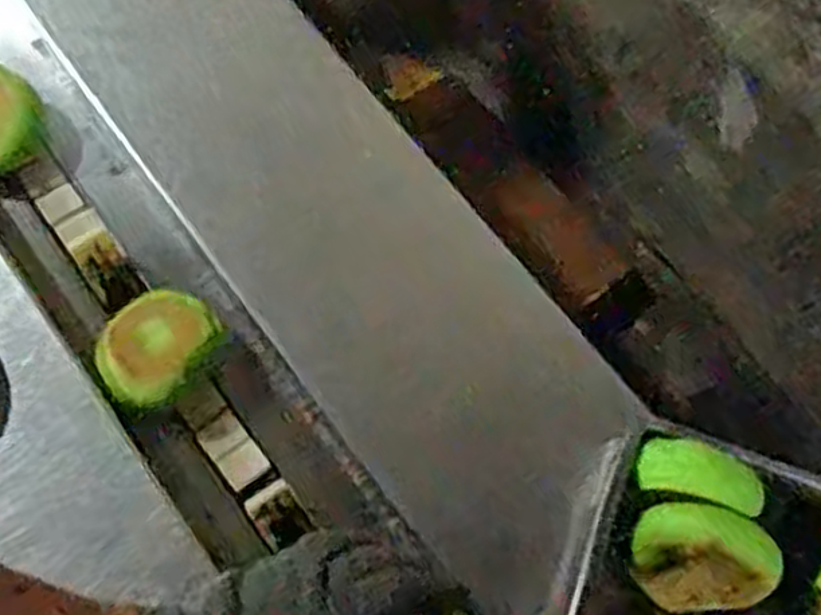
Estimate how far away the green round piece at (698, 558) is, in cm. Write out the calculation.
Opposite edges: (630, 559), (784, 559)
Real size ≈ 8.6 cm
Apparent size = 784 − 630 = 154 px
Focal length ≈ 940 px
Depth = focal length × real size ÷ apparent size = 940 × 8.6 ÷ 154 = 52.5 cm
